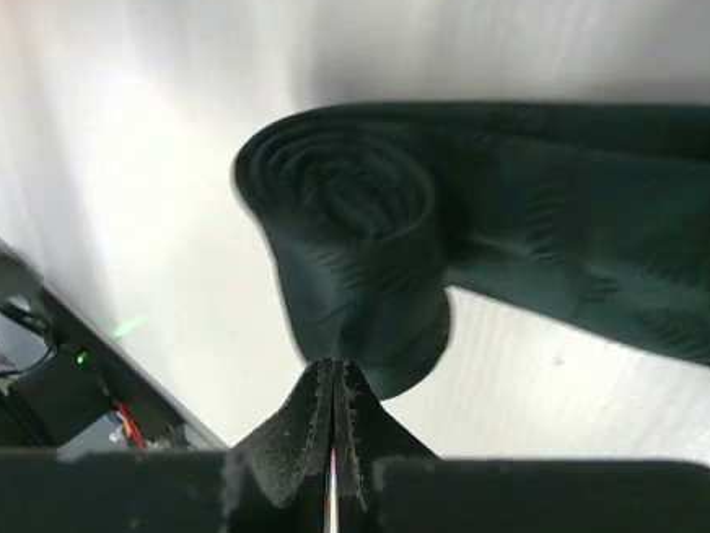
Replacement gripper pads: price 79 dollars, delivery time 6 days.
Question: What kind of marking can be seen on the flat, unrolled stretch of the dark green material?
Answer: It has faint, darker patches made up of short stripes.

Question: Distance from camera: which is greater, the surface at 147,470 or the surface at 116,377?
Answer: The surface at 116,377, it's more distant.

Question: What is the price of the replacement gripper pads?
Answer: 79 dollars

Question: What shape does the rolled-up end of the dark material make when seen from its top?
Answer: An oval spiral

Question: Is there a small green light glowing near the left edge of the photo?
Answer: Yes, a small green light is glowing there among the dark equipment.

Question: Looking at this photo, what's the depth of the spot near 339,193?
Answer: Roughly 0.184 m.

